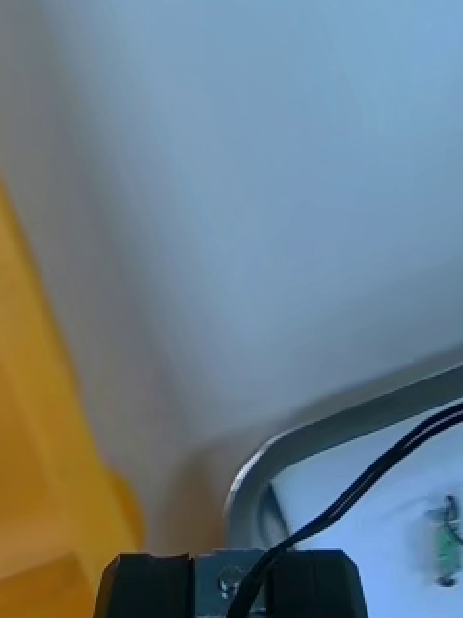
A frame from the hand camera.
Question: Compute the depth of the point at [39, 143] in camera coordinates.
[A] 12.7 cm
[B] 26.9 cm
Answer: B

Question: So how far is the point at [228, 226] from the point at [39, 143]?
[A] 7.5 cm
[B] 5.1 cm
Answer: A

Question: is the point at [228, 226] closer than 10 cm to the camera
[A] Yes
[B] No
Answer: B

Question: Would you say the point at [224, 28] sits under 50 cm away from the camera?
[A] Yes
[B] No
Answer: A

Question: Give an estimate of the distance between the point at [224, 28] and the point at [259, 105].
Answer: 3.1 cm

